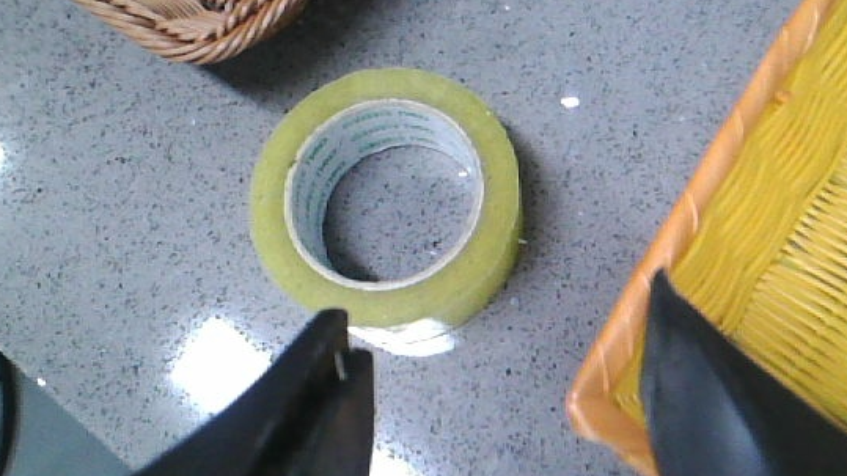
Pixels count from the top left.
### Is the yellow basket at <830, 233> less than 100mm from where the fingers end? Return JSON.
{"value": false}

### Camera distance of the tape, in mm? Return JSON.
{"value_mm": 333}

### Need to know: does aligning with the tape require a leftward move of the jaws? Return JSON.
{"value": true}

